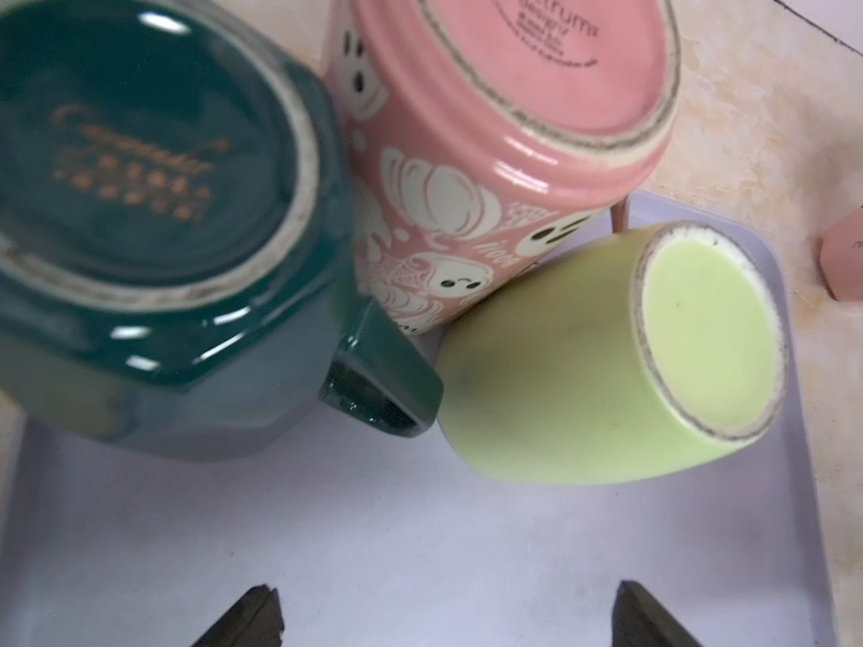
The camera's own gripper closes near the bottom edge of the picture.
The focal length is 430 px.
Q1. Is the pink mug seen at (505, 105) inside 4 centimeters of the manipulator's finger tips? Return a boolean.
A1. False

Q2. lateral offset of the tray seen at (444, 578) from the end effector's fingertips.
A2. Laterally, the tray lies away from the gripper tips by 0.2 centimeters right.

Q3. To aim the TCP right at the green mug seen at (611, 372), is that up or down in the image?
A3. In my own camera frame, to point at the green mug seen at (611, 372) I have to go up.

Q4. In the gripper's own frame, what is the left/right and up/down move toward the dark teal glazed ceramic mug seen at (116, 198)?
A4. To line the gripper up with the dark teal glazed ceramic mug seen at (116, 198), it should move 4.4 centimeters left and 8.1 centimeters up.

